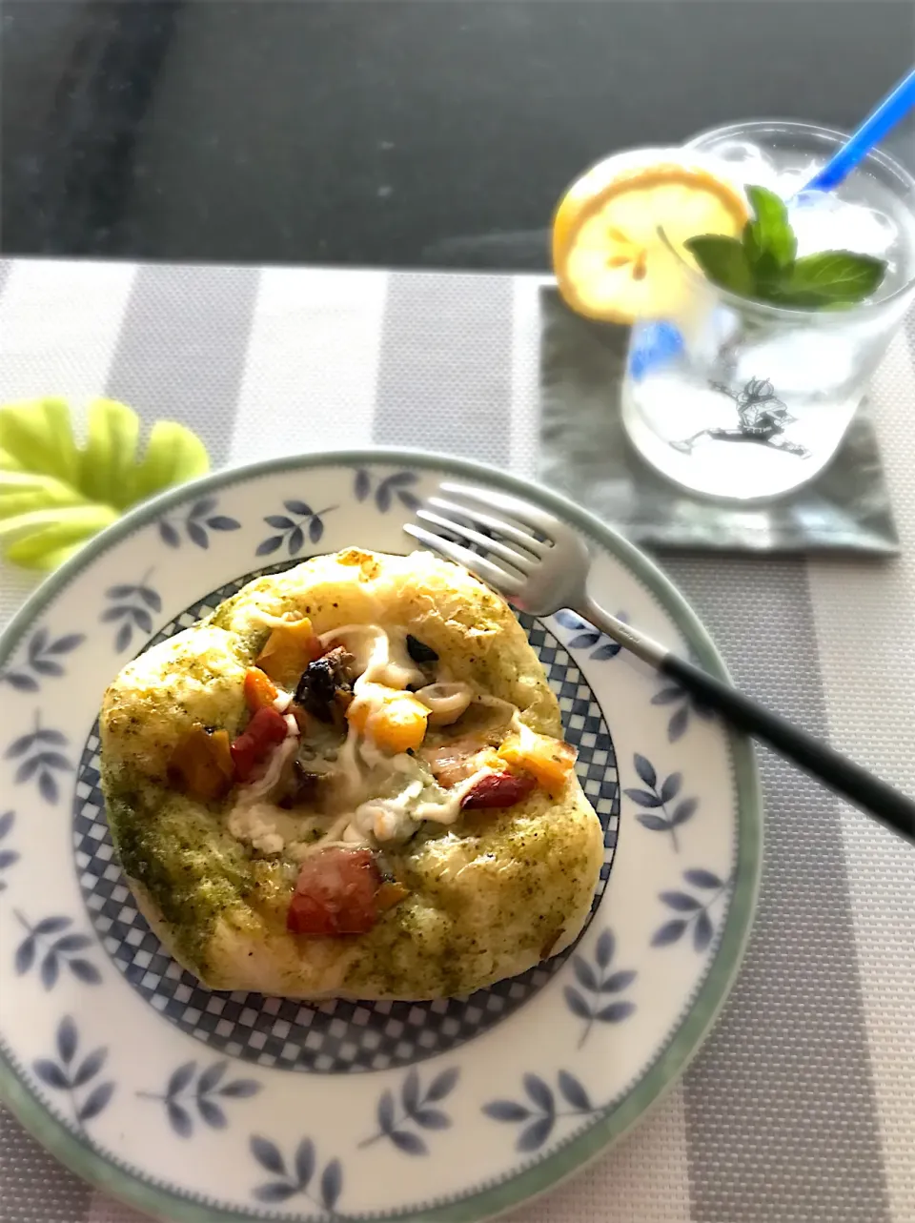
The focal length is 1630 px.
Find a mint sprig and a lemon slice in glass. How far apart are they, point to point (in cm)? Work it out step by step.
Mint sprig: pixel (781, 262), depth ≈ 42.4 cm
Lemon slice in glass: pixel (639, 233), depth ≈ 46.0 cm
Difference in the image plane ≈ 3.7 cm
Depth difference = 46.0 - 42.4 = 3.6 cm
Straight-line distance = sqrt(difference in the image plane^2 + depth difference^2) = sqrt(3.7^2 + 3.6^2) = 5.2 cm
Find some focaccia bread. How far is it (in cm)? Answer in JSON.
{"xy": [351, 787], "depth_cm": 37.9}
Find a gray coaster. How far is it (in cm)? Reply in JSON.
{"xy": [668, 506], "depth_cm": 46.0}
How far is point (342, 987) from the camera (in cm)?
36.5
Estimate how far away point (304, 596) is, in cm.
40.0
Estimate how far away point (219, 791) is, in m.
0.38
